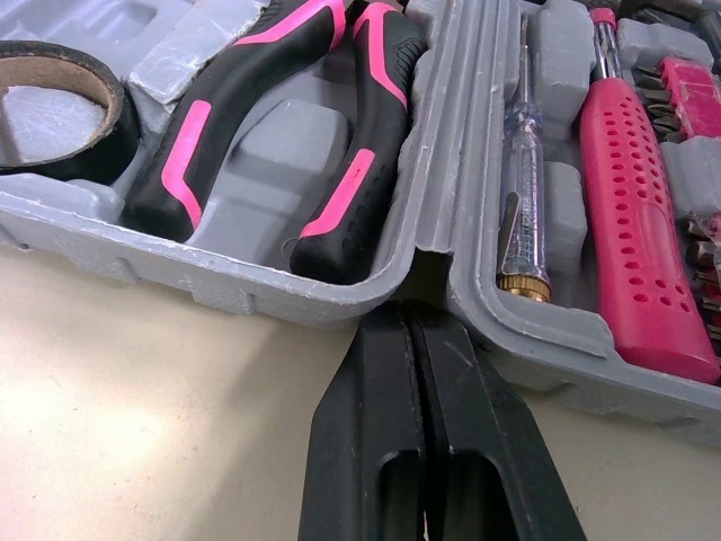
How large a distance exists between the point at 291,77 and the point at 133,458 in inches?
4.18

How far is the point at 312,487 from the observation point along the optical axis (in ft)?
0.18

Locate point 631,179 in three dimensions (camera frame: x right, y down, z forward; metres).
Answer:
(0.069, -0.025, 0.113)

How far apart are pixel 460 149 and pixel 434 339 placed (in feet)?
0.17

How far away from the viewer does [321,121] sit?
11.5cm

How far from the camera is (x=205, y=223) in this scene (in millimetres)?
101

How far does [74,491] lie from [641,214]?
133 millimetres

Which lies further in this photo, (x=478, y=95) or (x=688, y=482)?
(x=478, y=95)

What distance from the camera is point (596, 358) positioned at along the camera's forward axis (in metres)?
0.08

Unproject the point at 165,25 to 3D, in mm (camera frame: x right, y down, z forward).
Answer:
(-59, -75, 128)

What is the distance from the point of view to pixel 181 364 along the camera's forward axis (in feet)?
0.29

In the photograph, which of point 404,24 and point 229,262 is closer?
point 229,262

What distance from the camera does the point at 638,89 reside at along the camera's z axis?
0.504 ft

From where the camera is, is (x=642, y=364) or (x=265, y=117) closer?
(x=642, y=364)

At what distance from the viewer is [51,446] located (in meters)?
0.08

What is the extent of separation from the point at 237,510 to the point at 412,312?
1.86 inches

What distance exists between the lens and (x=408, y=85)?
0.401ft
